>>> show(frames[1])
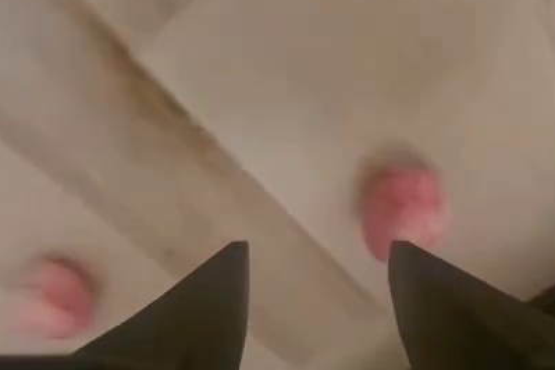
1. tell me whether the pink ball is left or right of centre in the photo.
right
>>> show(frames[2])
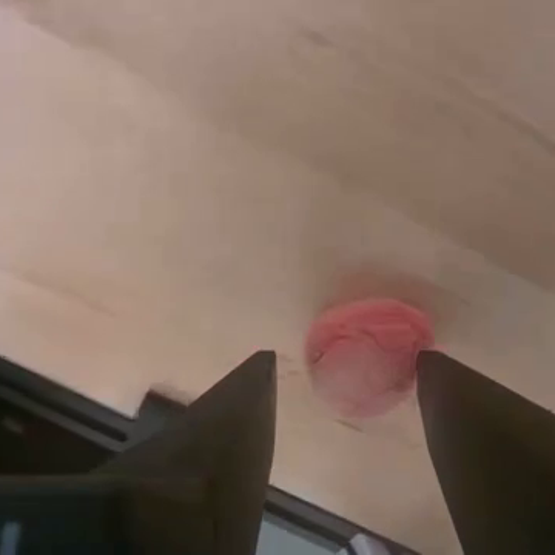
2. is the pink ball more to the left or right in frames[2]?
right
